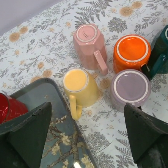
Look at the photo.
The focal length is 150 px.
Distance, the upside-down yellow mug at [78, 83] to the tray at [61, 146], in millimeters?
About 174 mm
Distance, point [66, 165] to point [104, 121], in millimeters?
About 139 mm
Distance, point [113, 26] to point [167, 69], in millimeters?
About 211 mm
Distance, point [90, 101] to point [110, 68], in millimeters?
About 120 mm
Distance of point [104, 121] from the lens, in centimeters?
About 37.3 cm
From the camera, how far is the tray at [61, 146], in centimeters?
About 36.7 cm
